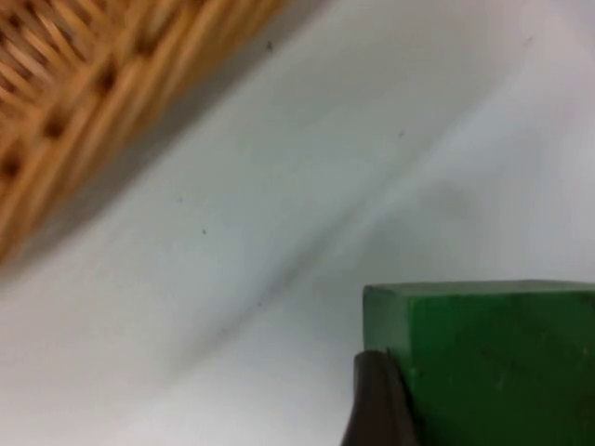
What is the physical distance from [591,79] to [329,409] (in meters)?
0.125

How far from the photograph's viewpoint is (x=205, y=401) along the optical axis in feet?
0.526

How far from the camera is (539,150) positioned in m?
0.169

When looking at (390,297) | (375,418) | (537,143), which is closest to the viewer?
(375,418)

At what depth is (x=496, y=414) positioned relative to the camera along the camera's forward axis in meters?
0.099

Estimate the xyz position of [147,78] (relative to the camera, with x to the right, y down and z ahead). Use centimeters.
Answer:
(-2.5, -2.7, 9.7)

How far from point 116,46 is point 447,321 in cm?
7.4

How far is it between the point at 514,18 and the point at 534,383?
11.7 cm

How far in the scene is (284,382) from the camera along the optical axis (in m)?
0.162

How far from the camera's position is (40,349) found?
157mm

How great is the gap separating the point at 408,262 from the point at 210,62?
87 mm

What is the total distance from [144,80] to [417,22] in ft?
0.327

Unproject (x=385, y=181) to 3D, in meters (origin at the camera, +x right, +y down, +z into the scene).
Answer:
(0.026, -0.017, 0.166)

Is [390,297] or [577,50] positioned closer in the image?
[390,297]

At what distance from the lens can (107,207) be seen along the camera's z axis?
0.159 m

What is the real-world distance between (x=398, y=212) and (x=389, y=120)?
2.7 cm

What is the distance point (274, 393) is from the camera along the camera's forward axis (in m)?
0.162

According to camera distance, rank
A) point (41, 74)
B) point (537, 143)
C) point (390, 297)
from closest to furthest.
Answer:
point (390, 297)
point (41, 74)
point (537, 143)

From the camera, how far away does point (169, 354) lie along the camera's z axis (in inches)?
6.29

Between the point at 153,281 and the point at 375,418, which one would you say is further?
the point at 153,281

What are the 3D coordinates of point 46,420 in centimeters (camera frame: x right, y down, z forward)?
(-6.9, 5.0, 15.7)

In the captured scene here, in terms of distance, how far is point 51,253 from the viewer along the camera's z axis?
15.8 centimetres
